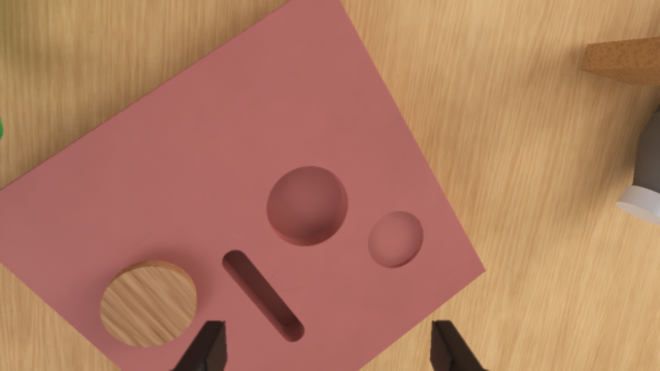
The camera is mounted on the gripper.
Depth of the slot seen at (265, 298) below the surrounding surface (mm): 16
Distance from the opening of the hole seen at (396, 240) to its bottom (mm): 3
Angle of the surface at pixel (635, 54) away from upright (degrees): 0
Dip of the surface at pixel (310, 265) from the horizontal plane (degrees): 0
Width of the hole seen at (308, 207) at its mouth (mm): 42
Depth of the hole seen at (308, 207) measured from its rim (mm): 11
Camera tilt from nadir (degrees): 21
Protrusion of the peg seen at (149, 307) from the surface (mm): 7
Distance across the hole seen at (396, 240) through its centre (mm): 33
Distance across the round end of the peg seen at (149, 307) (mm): 40
